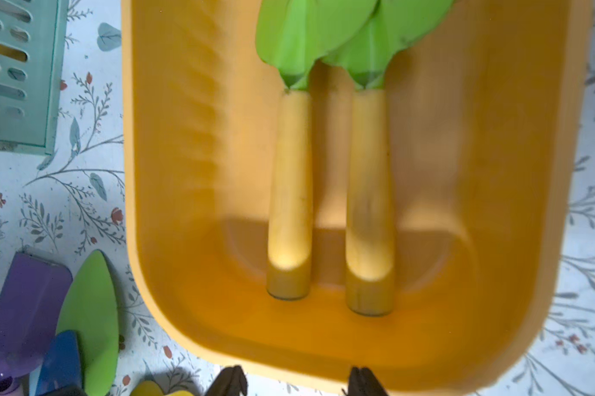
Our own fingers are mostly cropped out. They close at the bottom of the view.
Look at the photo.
Query: Exercise: find the lateral displacement from the fingertips to the storage box at (174, 144). In centimetres, please. Roughly is fine. Format: JSON Use signs: + is left.
Result: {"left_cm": 7}
Query: How far is the storage box at (174, 144) beyond where the jaws currently end, along the gripper axis in centimetres? Roughly is fine. Format: JSON
Result: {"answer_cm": 9}
